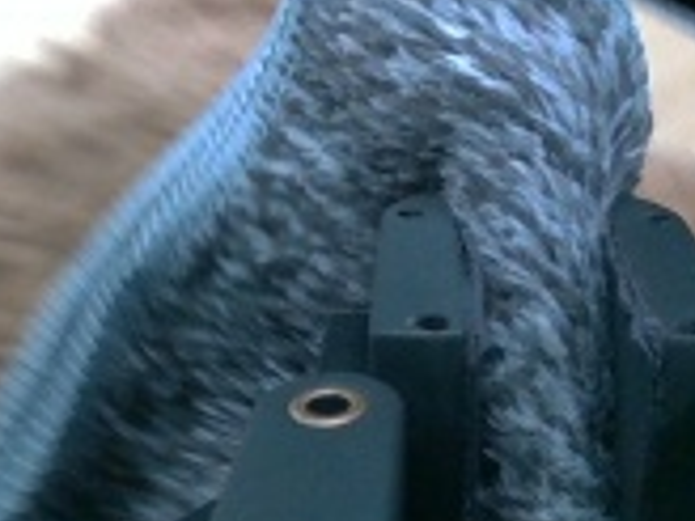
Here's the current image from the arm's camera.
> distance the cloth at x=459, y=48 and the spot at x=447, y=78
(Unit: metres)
0.004 metres.
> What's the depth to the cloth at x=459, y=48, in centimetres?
10.7 centimetres.
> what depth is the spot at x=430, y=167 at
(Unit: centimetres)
11.0 centimetres.
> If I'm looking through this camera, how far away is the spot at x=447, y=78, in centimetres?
10.7 centimetres.
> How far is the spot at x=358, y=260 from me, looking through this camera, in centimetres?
11.7 centimetres.
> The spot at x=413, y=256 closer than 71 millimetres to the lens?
No.
